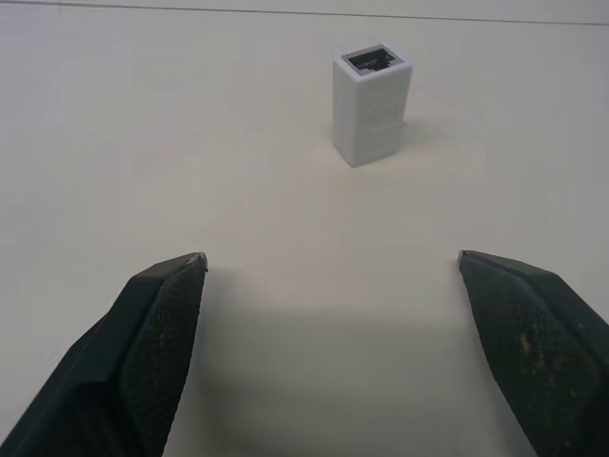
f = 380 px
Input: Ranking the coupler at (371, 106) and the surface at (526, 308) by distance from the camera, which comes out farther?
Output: the coupler at (371, 106)
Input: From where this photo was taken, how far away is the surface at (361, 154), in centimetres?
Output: 12.9 cm
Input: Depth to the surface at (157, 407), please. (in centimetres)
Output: 6.7 cm
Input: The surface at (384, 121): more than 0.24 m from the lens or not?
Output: no
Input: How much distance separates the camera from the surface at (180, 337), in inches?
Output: 3.1 in
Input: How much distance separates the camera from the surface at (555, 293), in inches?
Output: 2.6 in
